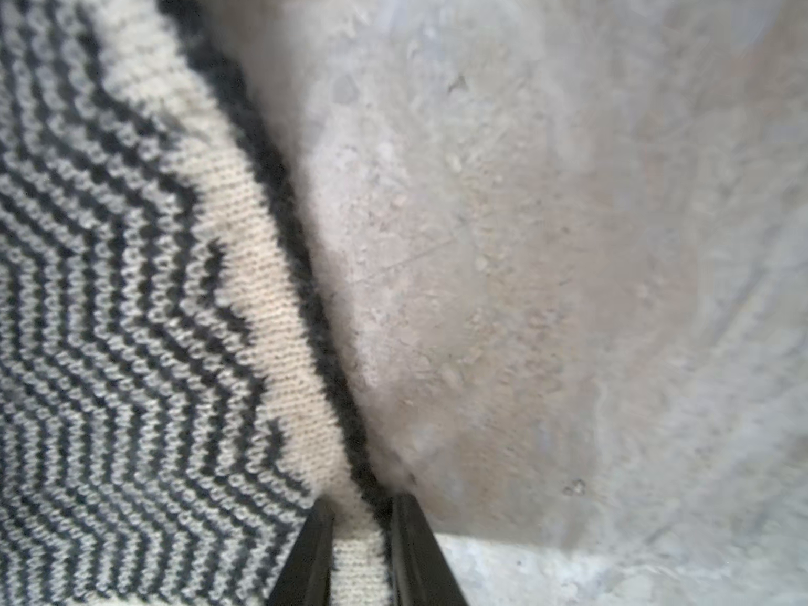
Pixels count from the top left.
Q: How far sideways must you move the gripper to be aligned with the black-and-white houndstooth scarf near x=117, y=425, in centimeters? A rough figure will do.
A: Left 7 cm
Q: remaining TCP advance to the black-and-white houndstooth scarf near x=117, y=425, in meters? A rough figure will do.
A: Around 0.01 m
